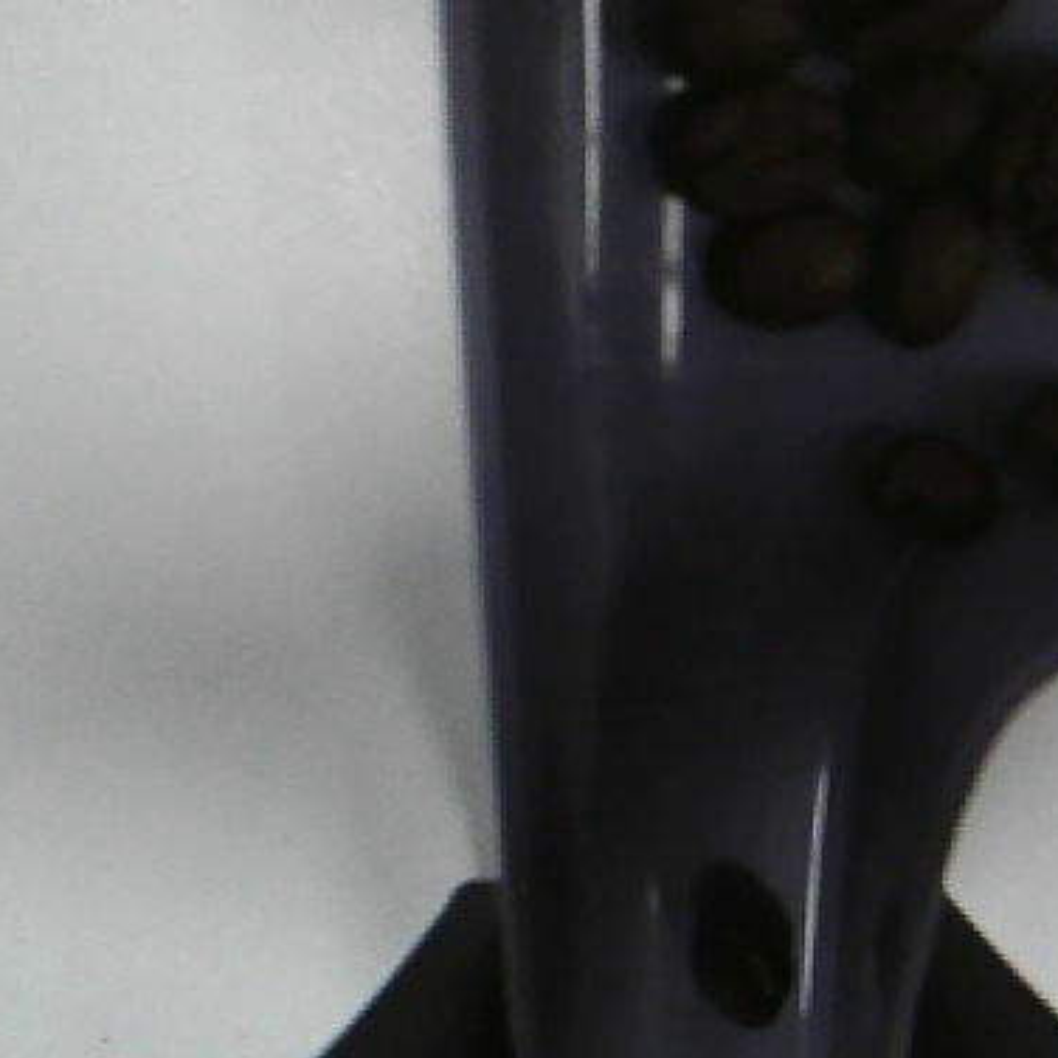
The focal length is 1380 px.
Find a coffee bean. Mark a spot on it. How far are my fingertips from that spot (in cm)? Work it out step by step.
Where the fingertips would meet: pixel (686, 978), depth ~ 12.1 cm
Coffee bean: pixel (789, 268), depth ~ 11.1 cm
Ahead = object depth - fingertip depth = 11.1 - 12.1 = -1.0 cm
Right of the fingertips ~ 0.8 cm
Down from the fingertips ~ -5.9 cm
Total distance = sqrt(ahead**2 + right**2 + down**2) = sqrt((-1.0)**2 + 0.8**2 + (-5.9)**2) = 6.0 cm
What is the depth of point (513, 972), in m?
0.10
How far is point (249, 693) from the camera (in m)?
0.14
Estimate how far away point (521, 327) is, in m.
0.12
